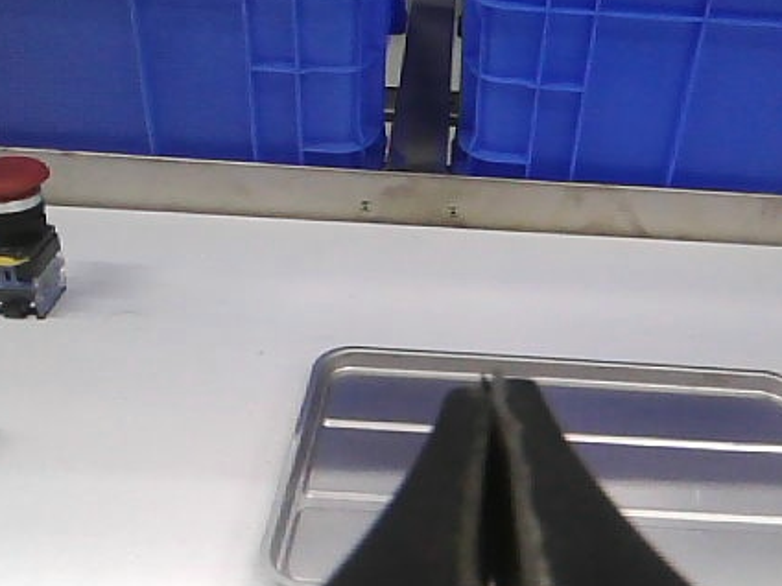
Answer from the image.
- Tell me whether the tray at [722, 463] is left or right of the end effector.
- In this image, the tray at [722, 463] sits on the gripper's right.
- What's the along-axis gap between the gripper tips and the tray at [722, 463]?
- Counting only the direction the gripper points, the tray at [722, 463] is ahead of the jaw tips by 0.237 m.
